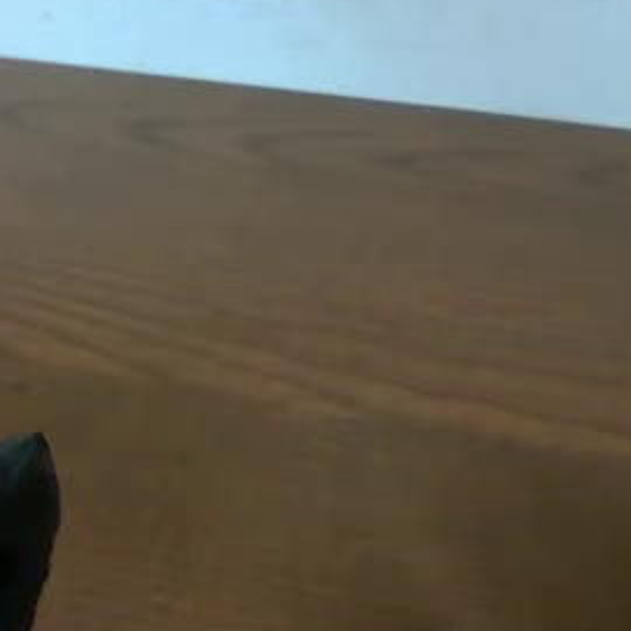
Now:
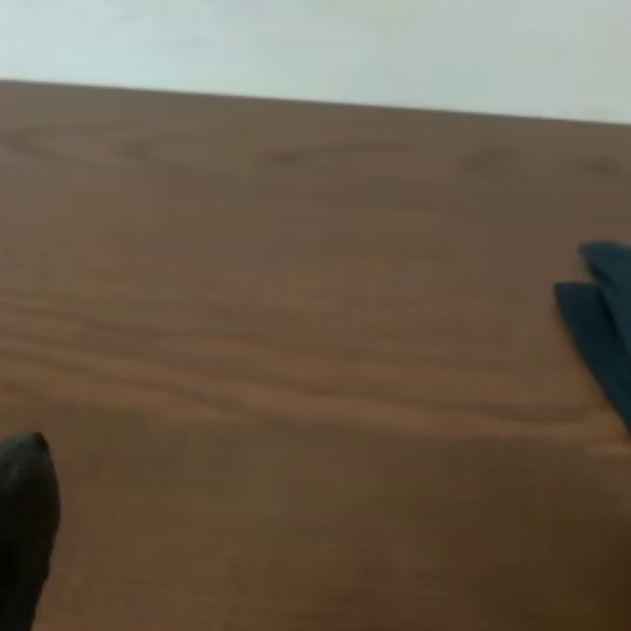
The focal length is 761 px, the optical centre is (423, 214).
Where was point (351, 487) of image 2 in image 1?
[471, 493]
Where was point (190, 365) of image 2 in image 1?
[311, 360]
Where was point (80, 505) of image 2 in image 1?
[210, 488]
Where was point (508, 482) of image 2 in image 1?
[630, 502]
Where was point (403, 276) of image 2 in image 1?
[518, 285]
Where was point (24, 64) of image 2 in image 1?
[150, 58]
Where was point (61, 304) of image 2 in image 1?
[188, 292]
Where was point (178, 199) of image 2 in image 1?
[296, 196]
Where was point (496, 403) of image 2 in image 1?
[616, 420]
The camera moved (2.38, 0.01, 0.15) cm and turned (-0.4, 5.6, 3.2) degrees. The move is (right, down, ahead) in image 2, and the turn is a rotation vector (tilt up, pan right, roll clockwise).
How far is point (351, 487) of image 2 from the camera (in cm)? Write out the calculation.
Match in image 1: (471, 493)
Lens distortion: small
With the camera's turn undone = (471, 493) rotated by (0.4, -5.6, -3.2) degrees = (412, 485)
Disparity in x = 412 - 351 = 61 px
Pixels from centre = 412 - 423 = -11 px
Depth = (focal length * move right - pixels from centre * move ahead) / disparity = (761 * 2.38 - (-11) * 0.15) / 61 = (1811.18 - (-1.65)) / 61 = 1812.83 / 61 = 29.7 cm
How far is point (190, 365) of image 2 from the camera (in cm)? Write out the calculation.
Match in image 1: (311, 360)
Lens distortion: small
With the camera's turn undone = (311, 360) rotated by (0.4, -5.6, -3.2) degrees = (242, 365)
Disparity in x = 242 - 190 = 52 px
Pixels from centre = 242 - 423 = -181 px
Depth = (focal length * move right - pixels from centre * move ahead) / disparity = (761 * 2.38 - (-181) * 0.15) / 52 = (1811.18 - (-27.15)) / 52 = 1838.33 / 52 = 35.4 cm
